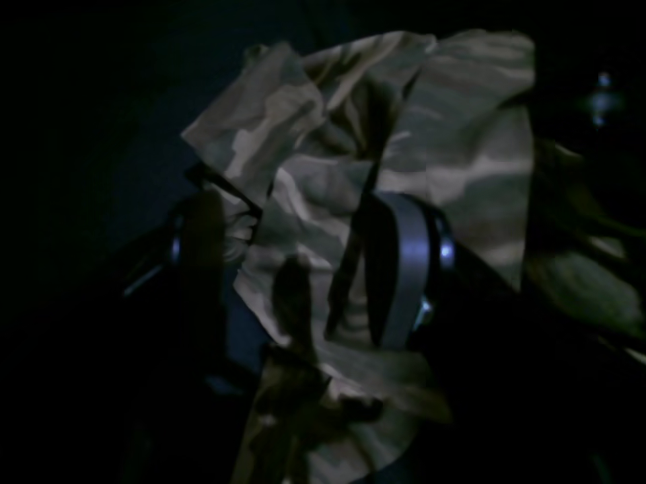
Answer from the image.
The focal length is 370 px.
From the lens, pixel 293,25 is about 333 mm away.
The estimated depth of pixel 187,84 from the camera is 320 mm.
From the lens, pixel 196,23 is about 336 mm away.
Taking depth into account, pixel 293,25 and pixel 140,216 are 218 mm apart.
